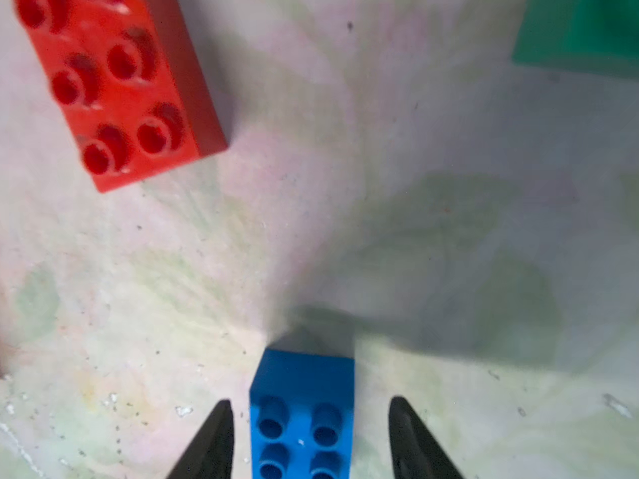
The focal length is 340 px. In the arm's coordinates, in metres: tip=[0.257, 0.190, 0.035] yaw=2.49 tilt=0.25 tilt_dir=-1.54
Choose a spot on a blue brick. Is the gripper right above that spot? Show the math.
Blue brick: at (301, 429)
Going straight down, the gripper lands at: (306, 404)
Error right in the image ≈ -0.001 m
Error up in the image ≈ -0.007 m
Image right, in the arm's axes = (cos(yaw), sin(yaw)) = (cos(2.49), sin(2.49)) = (-0.795, 0.606)
Image up, in the arm's axes = (-sin(yaw), cos(yaw)) = (-0.606, -0.795)
Move = error right * image right + error up * image up = -0.001 * (-0.795, 0.606) + (-0.007) * (-0.606, -0.795) = (0.005, 0.005) m
Goal = tip + move = (0.257, 0.190) + (0.005, 0.005) = (0.262, 0.195) m
Distance to move = sqrt(0.005^2 + 0.005^2) = 0.007 m
Lined up (within 0.02 m)? 0.007 < 0.02, so yes
